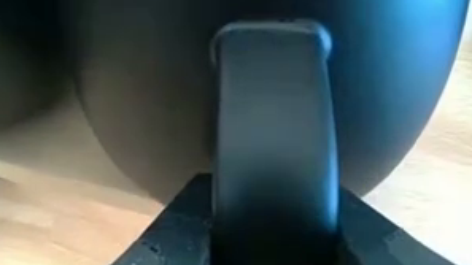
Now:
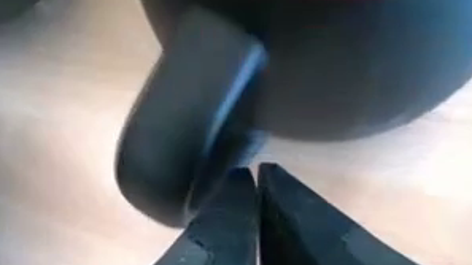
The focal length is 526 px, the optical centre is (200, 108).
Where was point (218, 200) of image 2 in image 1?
on the gripper
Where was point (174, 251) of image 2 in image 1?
on the gripper
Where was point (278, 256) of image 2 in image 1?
on the gripper
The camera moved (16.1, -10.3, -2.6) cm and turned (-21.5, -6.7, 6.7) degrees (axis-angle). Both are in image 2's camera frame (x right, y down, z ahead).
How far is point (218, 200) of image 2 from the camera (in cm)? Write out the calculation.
Match in image 1: it moves with the camera, so can't triangulate
Depth by eye ≈ 8.9 cm
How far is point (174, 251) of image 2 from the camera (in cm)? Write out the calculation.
Match in image 1: it moves with the camera, so can't triangulate
Depth by eye ≈ 7.1 cm
